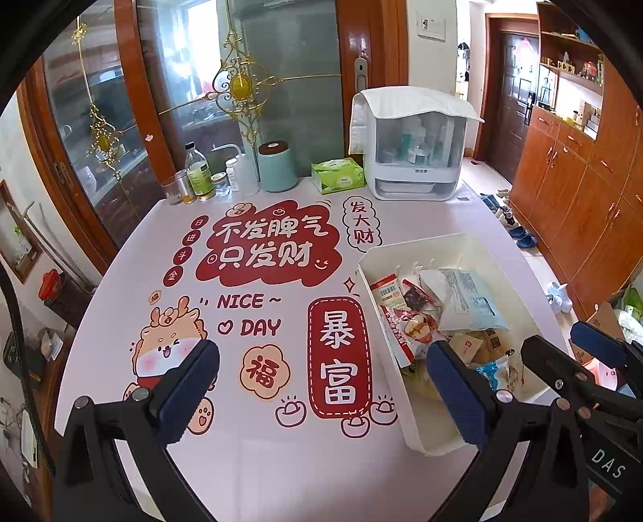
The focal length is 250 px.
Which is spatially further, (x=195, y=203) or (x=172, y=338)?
(x=195, y=203)

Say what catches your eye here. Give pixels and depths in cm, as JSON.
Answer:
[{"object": "cloth-topped white storage cabinet", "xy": [413, 156], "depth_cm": 52.7}]

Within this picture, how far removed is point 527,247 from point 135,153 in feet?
10.22

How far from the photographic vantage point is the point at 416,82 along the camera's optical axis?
1.684ft

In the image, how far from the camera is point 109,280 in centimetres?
51.6

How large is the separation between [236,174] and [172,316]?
44.9 centimetres

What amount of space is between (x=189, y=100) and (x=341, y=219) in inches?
24.19

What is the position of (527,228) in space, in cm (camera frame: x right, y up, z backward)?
(175.0, 36.9, -151.3)

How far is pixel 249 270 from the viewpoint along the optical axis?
1.632 feet

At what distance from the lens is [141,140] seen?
596mm

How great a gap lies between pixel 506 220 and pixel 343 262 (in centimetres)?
189.9

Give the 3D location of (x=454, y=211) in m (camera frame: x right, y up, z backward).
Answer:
(0.366, 0.163, -0.586)

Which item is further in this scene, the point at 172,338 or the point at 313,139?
the point at 313,139

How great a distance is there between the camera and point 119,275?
526 mm

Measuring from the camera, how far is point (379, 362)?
34.8 cm

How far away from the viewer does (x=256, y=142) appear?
688mm

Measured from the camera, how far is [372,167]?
1.816 feet
